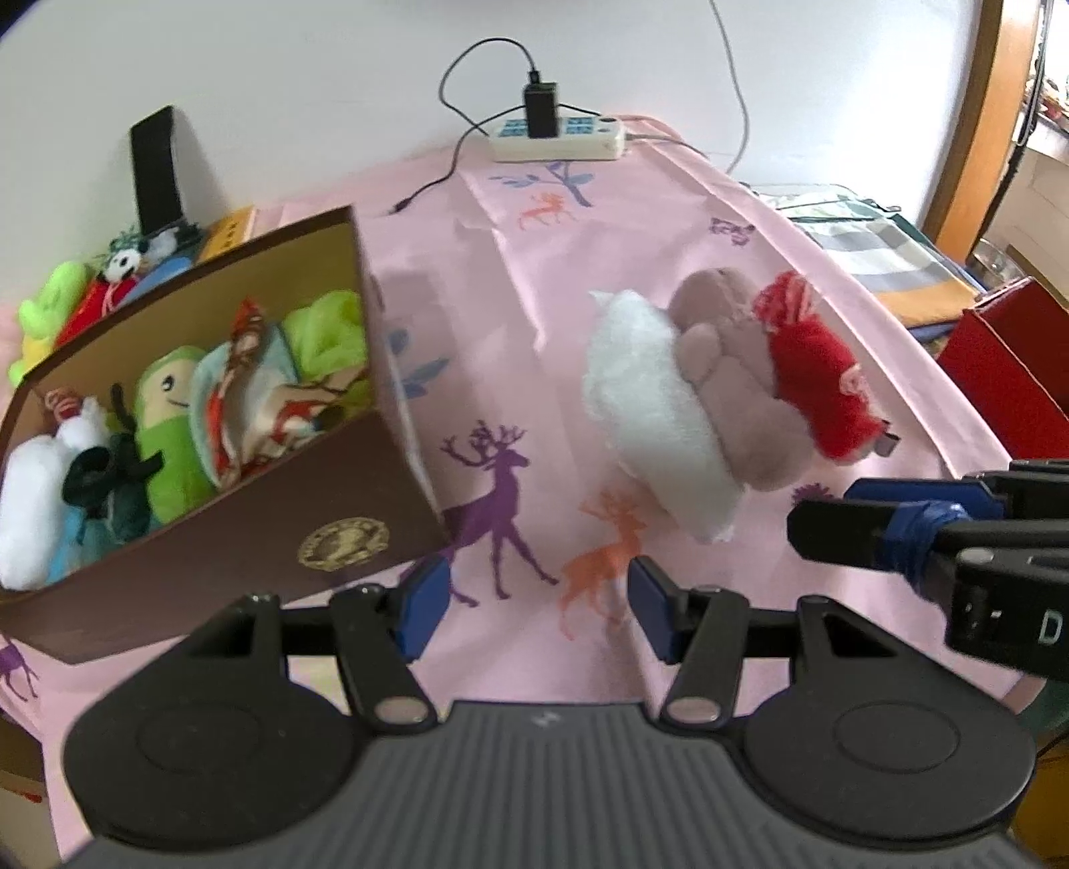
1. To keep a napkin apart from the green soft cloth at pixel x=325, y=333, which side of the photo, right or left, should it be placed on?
Right.
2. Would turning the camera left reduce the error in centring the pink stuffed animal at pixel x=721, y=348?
No.
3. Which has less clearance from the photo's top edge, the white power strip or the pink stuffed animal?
The white power strip.
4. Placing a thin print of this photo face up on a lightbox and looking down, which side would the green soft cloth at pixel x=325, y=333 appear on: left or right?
Left.
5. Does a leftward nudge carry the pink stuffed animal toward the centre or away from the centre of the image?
Toward the centre.
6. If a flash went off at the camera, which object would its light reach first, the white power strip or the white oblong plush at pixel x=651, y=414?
The white oblong plush.
